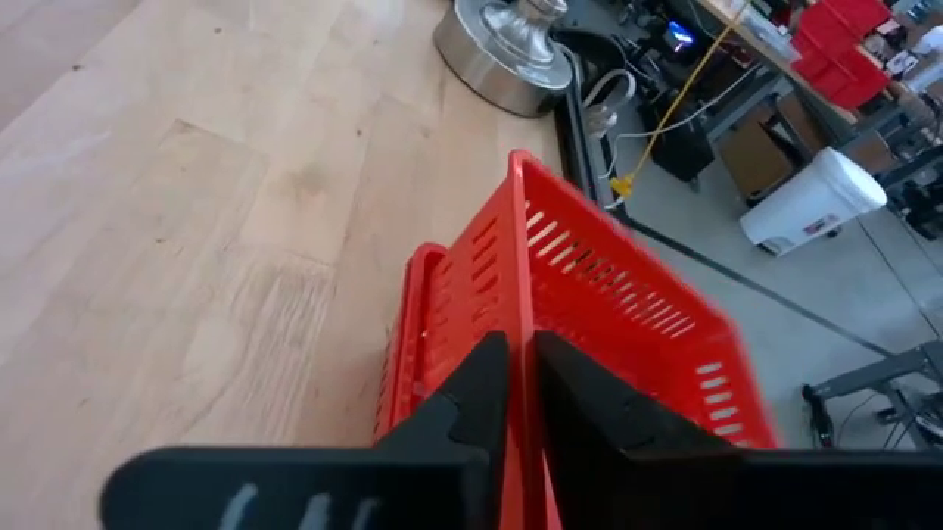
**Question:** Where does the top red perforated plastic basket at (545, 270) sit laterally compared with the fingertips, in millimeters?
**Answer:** right 19 mm

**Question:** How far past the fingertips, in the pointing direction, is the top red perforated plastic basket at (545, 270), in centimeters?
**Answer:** 8.9 cm

